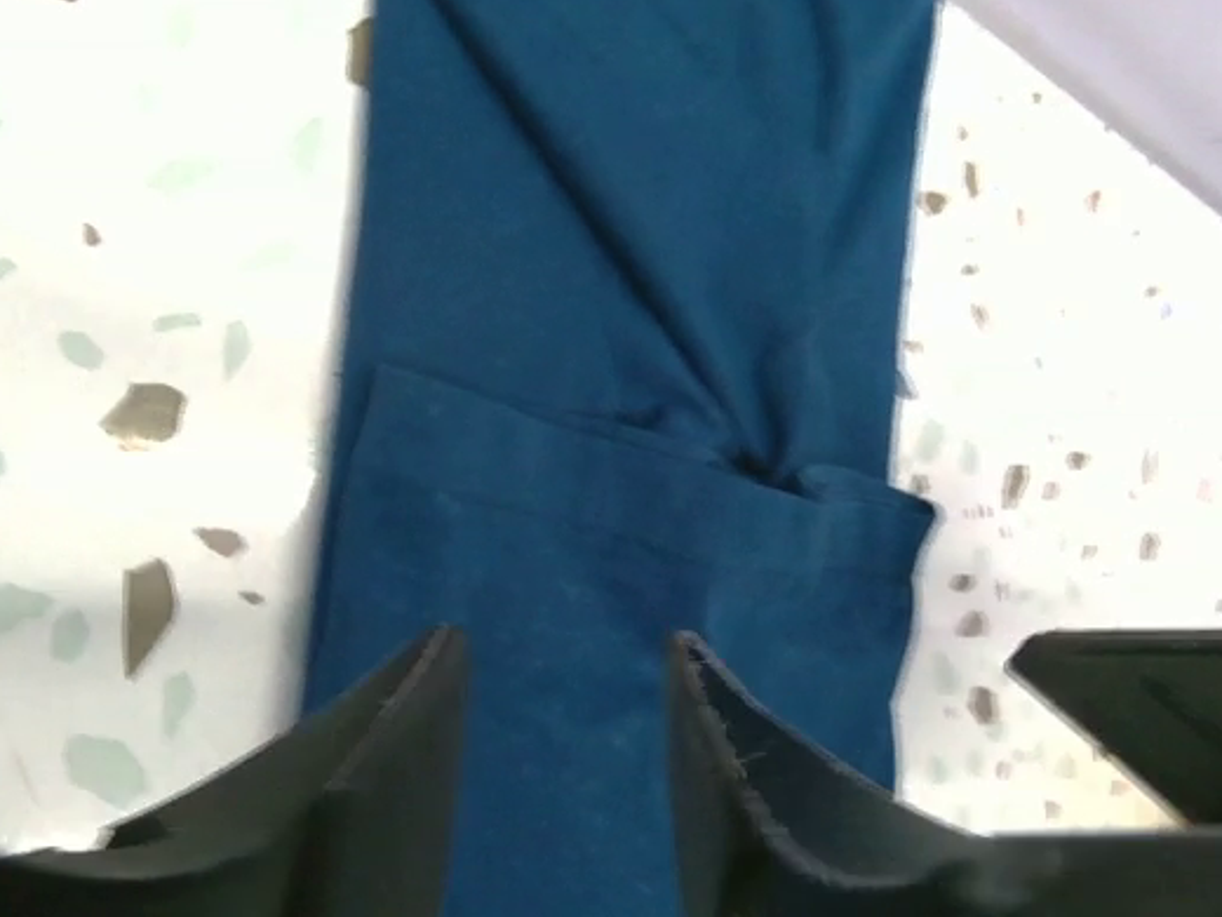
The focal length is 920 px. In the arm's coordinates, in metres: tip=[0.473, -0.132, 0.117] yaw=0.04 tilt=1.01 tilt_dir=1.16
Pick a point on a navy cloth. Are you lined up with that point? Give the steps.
Navy cloth: at (612, 440)
Spot straight below the gripper: (343, 600)
Offset right in the picture: about 0.081 m
Offset up in the picture: about 0.044 m
Picture right, in the arm's axes = (cos(yaw), sin(yaw)) = (cos(0.04), sin(0.04)) = (0.999, 0.040)
Picture up, in the arm's axes = (-sin(yaw), cos(yaw)) = (-0.040, 0.999)
Move = offset right * picture right + offset up * picture up = 0.081 * (0.999, 0.040) + 0.044 * (-0.040, 0.999) = (0.079, 0.047) m
Goal = tip + move = (0.473, -0.132) + (0.079, 0.047) = (0.552, -0.085) m
Length of the move = sqrt(0.079^2 + 0.047^2) = 0.092 m
Lined up (within 0.02 m)? 0.092 >= 0.02, so no
